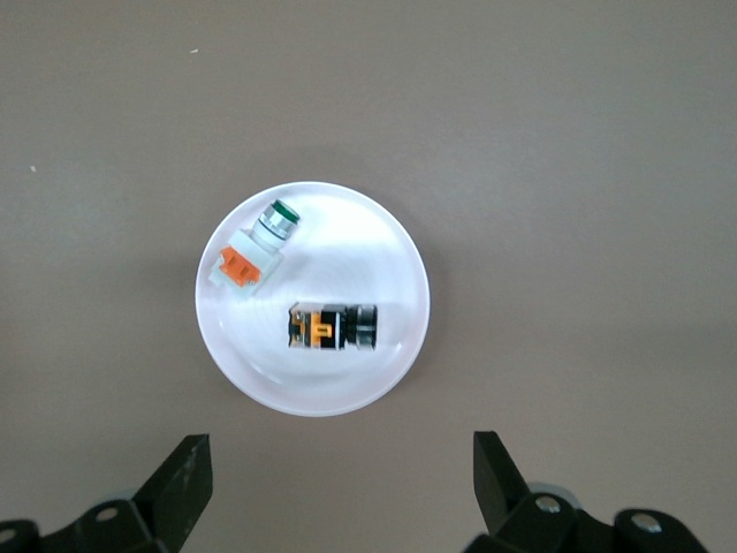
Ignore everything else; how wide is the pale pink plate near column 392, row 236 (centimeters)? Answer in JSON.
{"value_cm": 18}
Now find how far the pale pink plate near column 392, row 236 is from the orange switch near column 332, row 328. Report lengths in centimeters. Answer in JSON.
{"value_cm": 8}
